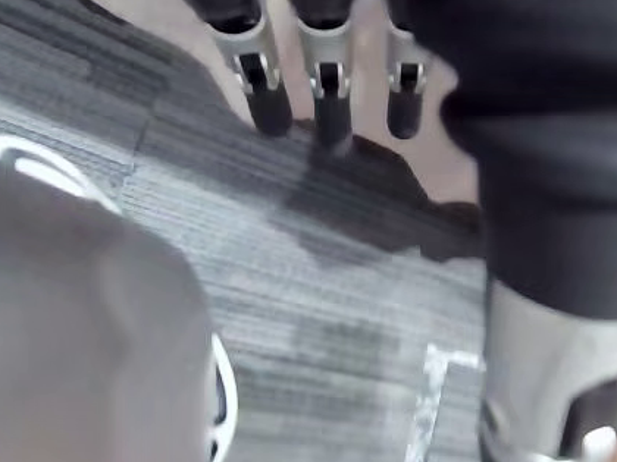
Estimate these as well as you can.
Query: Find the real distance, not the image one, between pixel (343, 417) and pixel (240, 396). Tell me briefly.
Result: About 14.5 centimetres, straight-line.
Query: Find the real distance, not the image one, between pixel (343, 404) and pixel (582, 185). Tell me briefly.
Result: About 62.3 centimetres, straight-line.
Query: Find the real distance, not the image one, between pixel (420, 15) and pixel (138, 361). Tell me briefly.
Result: About 13.7 centimetres, straight-line.
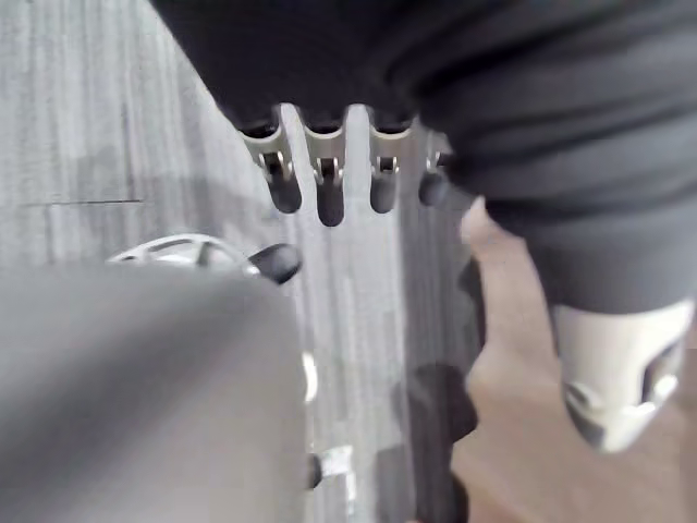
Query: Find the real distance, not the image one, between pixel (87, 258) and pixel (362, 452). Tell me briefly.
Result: About 61.2 centimetres, straight-line.
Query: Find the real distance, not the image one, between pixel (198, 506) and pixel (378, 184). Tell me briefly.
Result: About 14.4 centimetres, straight-line.
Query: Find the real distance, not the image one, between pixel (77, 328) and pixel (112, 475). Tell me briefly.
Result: About 5.8 centimetres, straight-line.
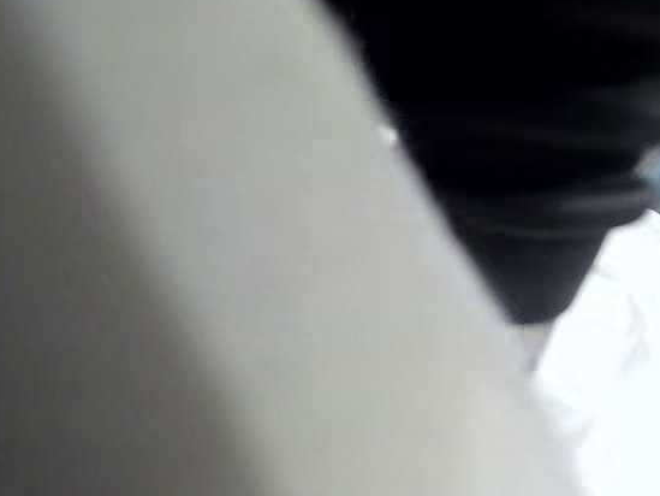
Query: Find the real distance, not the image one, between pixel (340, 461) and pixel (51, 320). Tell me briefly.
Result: About 6.0 centimetres, straight-line.
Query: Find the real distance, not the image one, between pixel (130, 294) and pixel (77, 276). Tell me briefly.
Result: About 1.0 centimetres, straight-line.
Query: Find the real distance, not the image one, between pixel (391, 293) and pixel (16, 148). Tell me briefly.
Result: About 7.7 centimetres, straight-line.
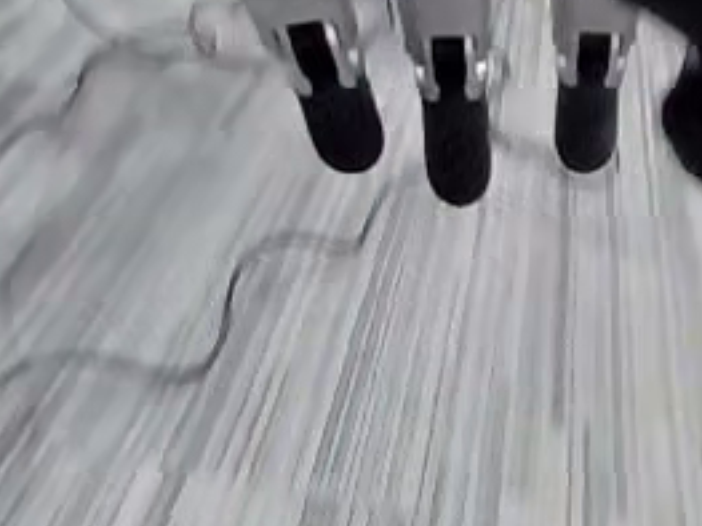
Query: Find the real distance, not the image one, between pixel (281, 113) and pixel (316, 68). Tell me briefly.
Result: About 84.1 centimetres, straight-line.
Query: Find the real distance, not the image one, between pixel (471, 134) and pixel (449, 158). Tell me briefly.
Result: About 0.8 centimetres, straight-line.
